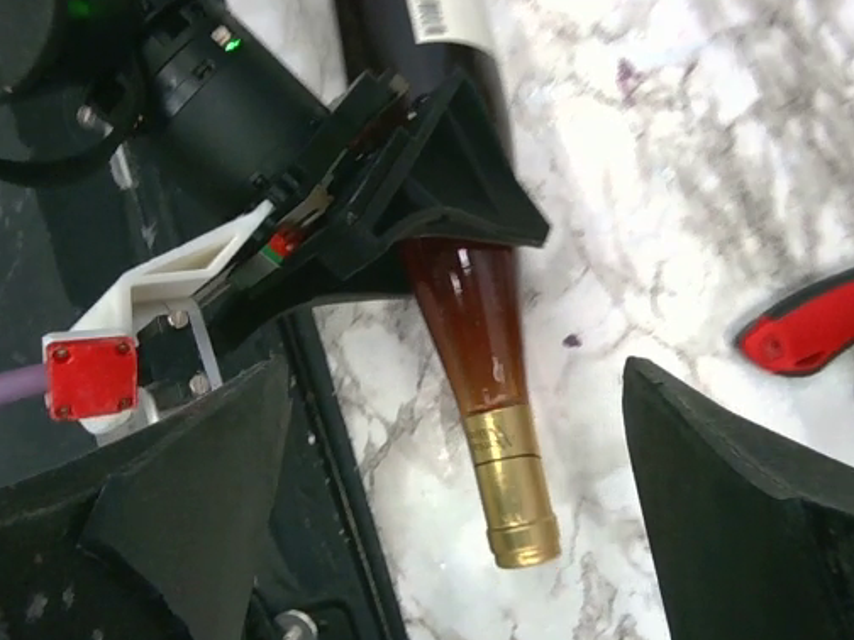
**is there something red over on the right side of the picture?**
yes, there's a red and black object on the right.

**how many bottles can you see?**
there is one bottle.

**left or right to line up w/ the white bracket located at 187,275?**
left

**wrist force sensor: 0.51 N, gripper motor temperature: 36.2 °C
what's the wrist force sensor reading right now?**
the wrist force sensor reads 0.51 N.

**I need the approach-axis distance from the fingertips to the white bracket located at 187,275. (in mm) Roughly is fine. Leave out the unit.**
39

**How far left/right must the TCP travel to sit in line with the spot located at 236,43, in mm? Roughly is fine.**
left: 72

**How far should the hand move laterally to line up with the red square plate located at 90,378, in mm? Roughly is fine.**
left: 87

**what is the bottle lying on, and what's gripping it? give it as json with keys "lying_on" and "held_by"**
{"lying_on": "white and grey marbled surface", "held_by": "black robot gripper"}

